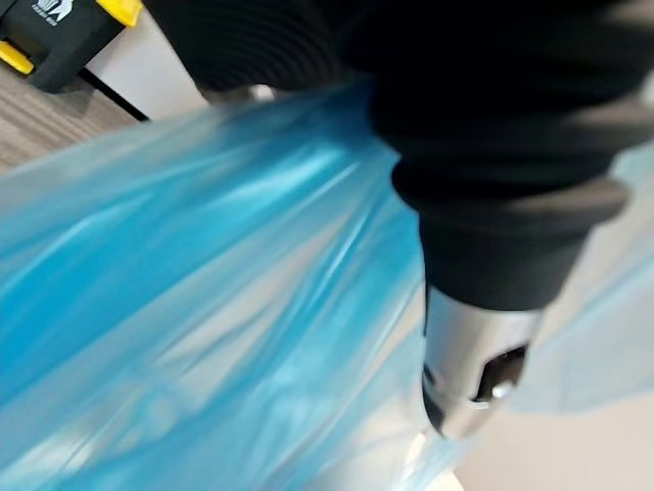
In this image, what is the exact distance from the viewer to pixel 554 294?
0.120m

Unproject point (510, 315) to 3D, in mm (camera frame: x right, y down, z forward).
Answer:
(71, 25, 128)

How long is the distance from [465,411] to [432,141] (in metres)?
0.144

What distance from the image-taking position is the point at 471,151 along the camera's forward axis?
0.084 m

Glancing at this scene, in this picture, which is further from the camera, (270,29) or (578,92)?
(578,92)

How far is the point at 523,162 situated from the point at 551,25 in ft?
0.116

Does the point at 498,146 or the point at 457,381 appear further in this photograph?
the point at 457,381

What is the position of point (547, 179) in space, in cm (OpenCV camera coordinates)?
(6.9, -2.5, 10.3)

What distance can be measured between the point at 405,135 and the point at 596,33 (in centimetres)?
6.9

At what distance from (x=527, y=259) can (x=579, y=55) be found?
0.064 meters

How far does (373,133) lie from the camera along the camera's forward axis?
88mm

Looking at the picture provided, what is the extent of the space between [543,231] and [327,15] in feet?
0.311

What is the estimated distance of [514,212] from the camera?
0.097 meters

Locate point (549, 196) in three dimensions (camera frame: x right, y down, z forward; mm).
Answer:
(72, -20, 107)

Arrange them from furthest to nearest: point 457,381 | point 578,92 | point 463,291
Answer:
1. point 457,381
2. point 463,291
3. point 578,92

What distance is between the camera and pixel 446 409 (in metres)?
0.171

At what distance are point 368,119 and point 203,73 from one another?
1.74 inches

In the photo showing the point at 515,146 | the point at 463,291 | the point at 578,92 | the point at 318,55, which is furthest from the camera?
the point at 463,291

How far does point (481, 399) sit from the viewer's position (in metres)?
0.161

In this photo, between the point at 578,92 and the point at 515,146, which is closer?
the point at 515,146

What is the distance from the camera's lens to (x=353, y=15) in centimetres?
7.5

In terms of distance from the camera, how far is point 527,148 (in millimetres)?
80

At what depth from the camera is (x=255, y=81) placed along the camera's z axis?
0.213 ft
